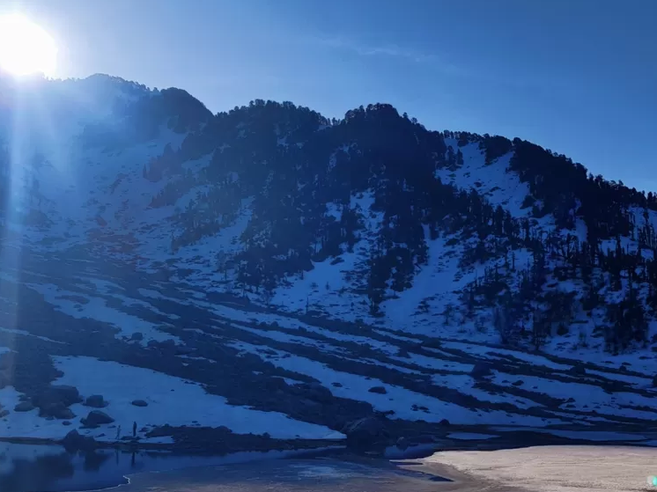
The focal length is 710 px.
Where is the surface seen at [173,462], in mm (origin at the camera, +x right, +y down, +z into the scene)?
(-14043, 19926, 65396)

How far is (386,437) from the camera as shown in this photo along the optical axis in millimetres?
78826

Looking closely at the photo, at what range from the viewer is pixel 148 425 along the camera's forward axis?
79999 mm

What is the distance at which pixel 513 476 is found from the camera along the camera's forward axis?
56.0 meters

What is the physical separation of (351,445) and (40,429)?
108 feet

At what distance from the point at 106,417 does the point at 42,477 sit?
25.0 meters

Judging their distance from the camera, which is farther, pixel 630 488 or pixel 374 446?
pixel 374 446

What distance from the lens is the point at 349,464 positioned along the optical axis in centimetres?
6423

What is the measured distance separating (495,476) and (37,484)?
34.5 metres

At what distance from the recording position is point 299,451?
74417mm

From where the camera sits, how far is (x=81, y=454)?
2739 inches

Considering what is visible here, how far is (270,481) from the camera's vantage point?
5324 centimetres

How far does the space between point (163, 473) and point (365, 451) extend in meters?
24.6

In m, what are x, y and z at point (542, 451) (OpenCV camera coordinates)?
(22.93, 22.07, 74.31)

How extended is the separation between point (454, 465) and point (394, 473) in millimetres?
8205

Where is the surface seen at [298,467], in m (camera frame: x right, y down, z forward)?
(-2.54, 19.42, 61.62)

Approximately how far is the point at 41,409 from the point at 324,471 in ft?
124

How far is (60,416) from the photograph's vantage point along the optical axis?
262 feet

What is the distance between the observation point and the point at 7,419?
78.5 metres
